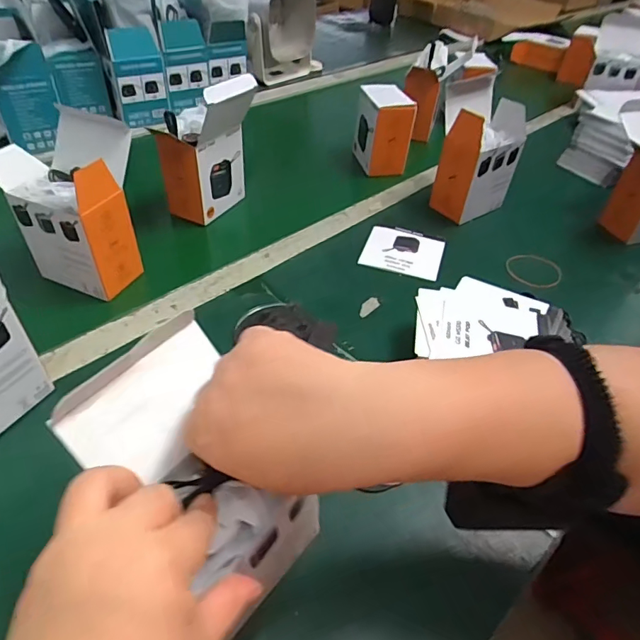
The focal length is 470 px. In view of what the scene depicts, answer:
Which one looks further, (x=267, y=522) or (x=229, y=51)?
(x=229, y=51)

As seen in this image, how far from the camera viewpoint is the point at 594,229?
722 millimetres

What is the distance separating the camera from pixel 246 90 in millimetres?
551

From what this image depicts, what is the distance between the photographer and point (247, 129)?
3.893 feet

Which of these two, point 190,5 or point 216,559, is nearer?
point 216,559

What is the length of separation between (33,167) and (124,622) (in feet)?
1.611

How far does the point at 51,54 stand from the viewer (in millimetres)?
726

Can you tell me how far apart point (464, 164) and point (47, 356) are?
55.2cm

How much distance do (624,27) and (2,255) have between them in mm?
1340

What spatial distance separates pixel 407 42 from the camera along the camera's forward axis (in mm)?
1523

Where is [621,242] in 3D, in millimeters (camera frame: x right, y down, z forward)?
(430, -110, 663)

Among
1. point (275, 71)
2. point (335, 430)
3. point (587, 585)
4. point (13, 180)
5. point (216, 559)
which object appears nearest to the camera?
point (335, 430)

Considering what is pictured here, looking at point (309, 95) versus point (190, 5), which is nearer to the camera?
point (190, 5)

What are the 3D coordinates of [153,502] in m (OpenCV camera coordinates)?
(-0.074, 0.080, 0.205)

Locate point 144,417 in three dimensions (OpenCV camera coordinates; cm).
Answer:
(-9.7, 5.4, 25.8)

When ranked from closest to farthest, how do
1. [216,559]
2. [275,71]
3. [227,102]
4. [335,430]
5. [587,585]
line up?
[335,430] < [216,559] < [227,102] < [587,585] < [275,71]

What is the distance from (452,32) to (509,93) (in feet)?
1.003

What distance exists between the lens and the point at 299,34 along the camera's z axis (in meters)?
1.041

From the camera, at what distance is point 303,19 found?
102.4cm

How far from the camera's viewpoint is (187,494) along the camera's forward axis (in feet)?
0.855

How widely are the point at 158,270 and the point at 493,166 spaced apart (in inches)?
19.34

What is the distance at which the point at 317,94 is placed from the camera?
118.1 cm

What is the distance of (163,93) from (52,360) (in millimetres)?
577
